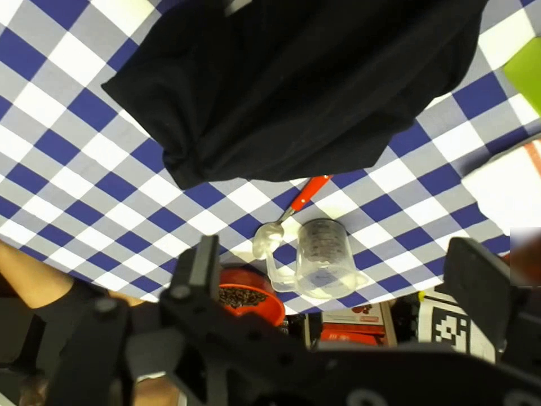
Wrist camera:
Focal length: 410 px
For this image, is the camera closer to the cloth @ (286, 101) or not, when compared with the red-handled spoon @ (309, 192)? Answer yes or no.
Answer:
yes
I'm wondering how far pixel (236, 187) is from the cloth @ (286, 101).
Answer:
I get 22.8 cm.
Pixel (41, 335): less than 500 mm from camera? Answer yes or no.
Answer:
no
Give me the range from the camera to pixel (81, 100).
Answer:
Estimated at 44.4 cm.
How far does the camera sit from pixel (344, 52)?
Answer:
The depth is 32.5 cm.
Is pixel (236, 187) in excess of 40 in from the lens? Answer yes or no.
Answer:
no
